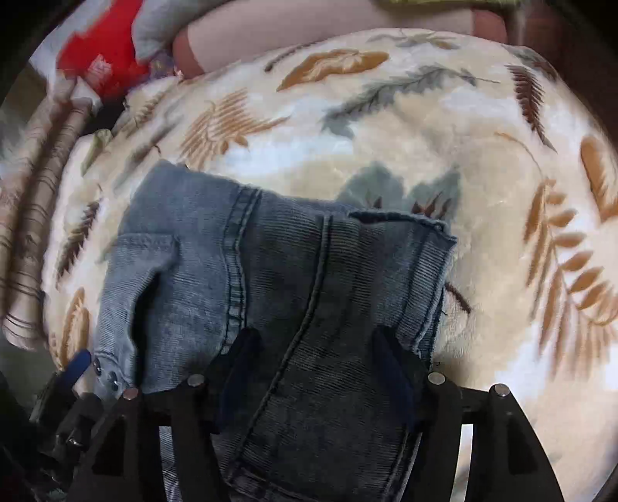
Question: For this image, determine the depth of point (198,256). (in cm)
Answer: around 12.0 cm

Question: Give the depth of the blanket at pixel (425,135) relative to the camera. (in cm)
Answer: around 14.6 cm

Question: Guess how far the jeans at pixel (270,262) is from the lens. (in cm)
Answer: around 11.4 cm

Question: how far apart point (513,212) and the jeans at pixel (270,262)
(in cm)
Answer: around 14.3 cm

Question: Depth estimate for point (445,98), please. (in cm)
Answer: around 15.2 cm

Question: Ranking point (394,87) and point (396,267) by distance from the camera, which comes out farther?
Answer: point (394,87)

